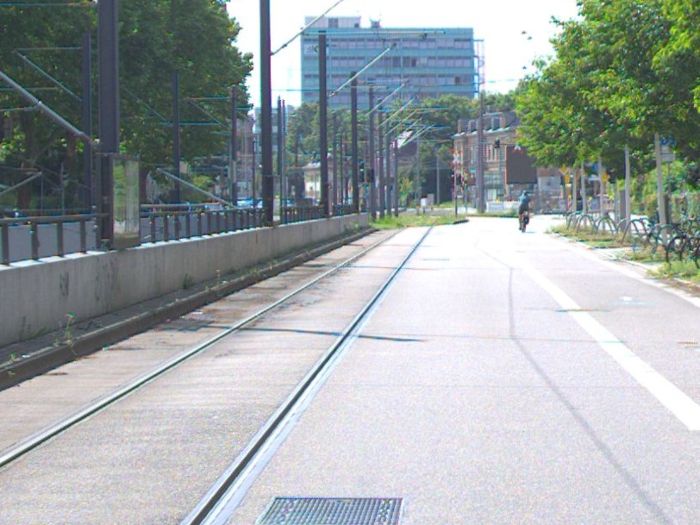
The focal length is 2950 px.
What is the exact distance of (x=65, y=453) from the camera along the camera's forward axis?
1780cm

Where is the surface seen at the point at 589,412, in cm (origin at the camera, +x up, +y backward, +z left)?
(-106, -2099, -170)

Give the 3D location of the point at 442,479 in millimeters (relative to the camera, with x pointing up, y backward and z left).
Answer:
(-1165, -15963, -499)

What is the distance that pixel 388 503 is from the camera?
48.9 ft

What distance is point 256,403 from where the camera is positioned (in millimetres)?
21664

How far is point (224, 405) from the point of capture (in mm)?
21698

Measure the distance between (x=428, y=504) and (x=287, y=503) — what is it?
0.72 metres

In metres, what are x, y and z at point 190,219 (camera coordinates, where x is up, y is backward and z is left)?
(0.65, -44.88, 2.40)

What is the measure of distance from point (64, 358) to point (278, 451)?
8.56 metres

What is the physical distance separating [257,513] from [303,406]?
7.33m

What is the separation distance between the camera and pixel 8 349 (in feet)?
86.2

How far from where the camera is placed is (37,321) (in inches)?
1110

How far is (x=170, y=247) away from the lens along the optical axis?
40077mm

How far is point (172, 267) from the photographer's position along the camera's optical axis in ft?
132

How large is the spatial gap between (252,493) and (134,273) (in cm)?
2031

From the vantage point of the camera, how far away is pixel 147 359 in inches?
1114

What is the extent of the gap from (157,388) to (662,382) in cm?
423
